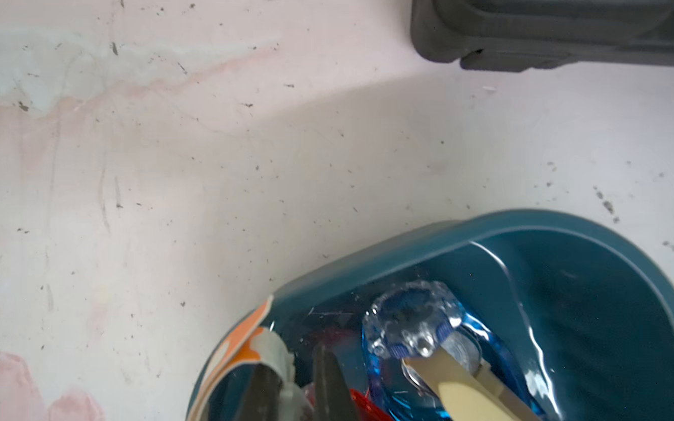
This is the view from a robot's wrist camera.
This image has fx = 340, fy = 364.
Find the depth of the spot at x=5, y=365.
6.5 in
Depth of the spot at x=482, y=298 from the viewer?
6.9 in
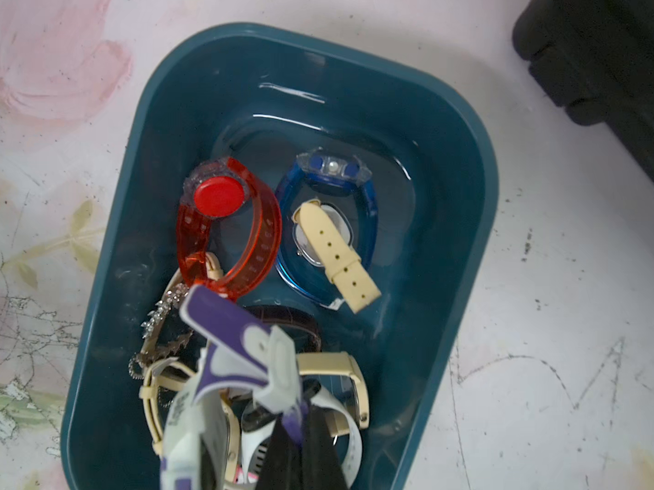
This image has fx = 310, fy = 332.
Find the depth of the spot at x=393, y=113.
6.5 in
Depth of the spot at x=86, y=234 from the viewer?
7.9 in
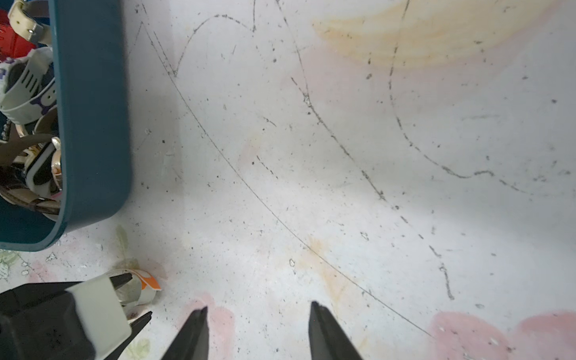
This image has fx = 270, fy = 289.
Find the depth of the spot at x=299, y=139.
7.0 in
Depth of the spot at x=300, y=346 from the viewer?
7.5 in
